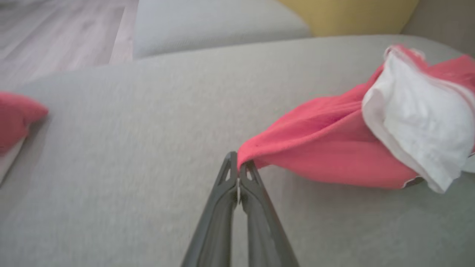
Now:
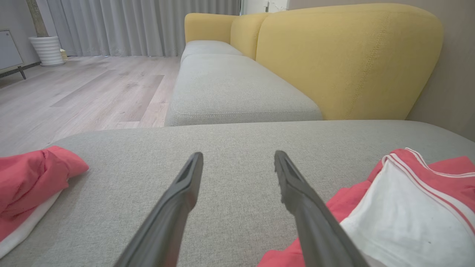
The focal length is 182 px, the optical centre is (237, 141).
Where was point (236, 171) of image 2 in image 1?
[217, 96]
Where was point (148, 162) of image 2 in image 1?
[117, 97]
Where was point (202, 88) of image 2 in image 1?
[169, 11]
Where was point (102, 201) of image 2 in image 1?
[72, 142]
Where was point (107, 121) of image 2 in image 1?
[71, 69]
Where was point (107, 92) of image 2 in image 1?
[61, 35]
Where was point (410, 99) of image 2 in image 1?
[408, 11]
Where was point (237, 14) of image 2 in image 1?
out of view
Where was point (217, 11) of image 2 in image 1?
out of view
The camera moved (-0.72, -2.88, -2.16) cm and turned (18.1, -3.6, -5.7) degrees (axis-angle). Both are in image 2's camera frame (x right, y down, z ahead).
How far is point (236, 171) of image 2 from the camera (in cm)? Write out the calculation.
Match in image 1: (217, 96)
Lens distortion: small
Without the rotation = (217, 96) rotated by (-18.1, 3.6, 5.7) degrees = (231, 153)
Shift in y = 153 − 171 = -18 px
Pixels from centre = 153 − 141 = 12 px
Depth = (focal length × move down − pixels from centre × move ahead) / shift = (182 × (-2.88) − 12 × (-2.16)) / (-18) = (-524.16 − (-25.92)) / (-18) = -498.24 / (-18) = 27.7 cm
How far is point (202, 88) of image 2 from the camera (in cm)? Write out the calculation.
Match in image 1: (169, 11)
Lens distortion: small
Without the rotation = (169, 11) rotated by (-18.1, 3.6, 5.7) degrees = (199, 81)
Shift in y = 81 − 88 = -7 px, too small to triangulate
Depth ≈ 68.2 cm
